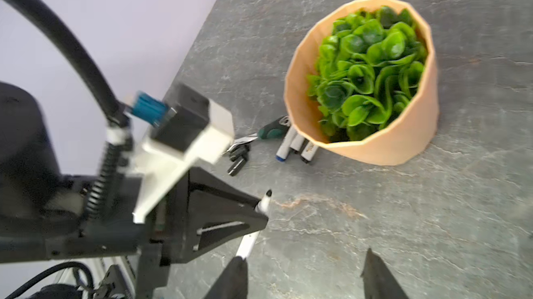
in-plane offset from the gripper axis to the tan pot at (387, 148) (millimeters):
71 to the right, 37 down
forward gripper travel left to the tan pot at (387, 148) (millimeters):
129
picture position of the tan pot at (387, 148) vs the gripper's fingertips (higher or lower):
higher
